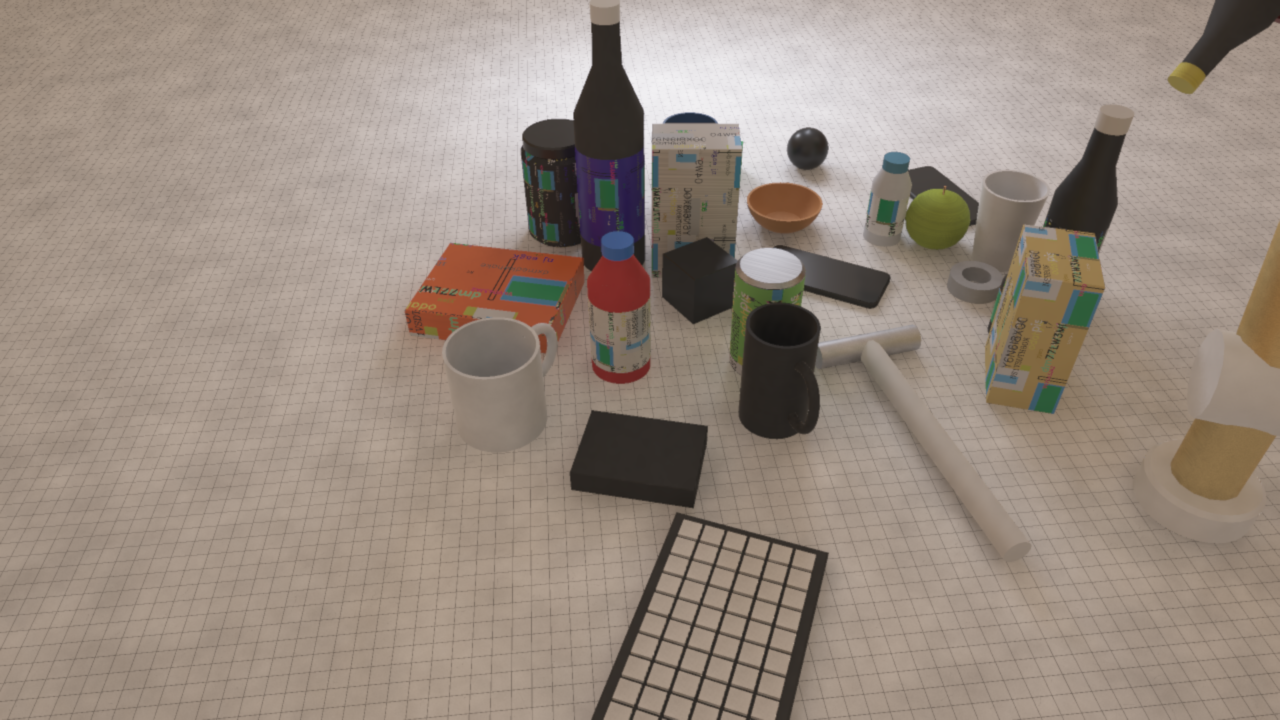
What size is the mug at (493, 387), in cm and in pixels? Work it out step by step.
Real span ~ 12.4 cm
Endpoints: (485, 450), (503, 318)
Apparent span = sqrt((503 - 485)**2 + (450 - 318)**2) = 133 px
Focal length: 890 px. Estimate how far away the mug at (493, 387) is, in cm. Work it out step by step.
Distance = focal length * real span / apparent span = 890 * 12.4 / 133 = 83.0 cm
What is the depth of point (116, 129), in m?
1.343
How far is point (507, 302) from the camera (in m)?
0.946
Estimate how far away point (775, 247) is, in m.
1.069
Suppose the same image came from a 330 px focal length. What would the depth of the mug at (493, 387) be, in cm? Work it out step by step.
Distance = focal length * real span / apparent span = 330 * 12.4 / 133 = 30.8 cm
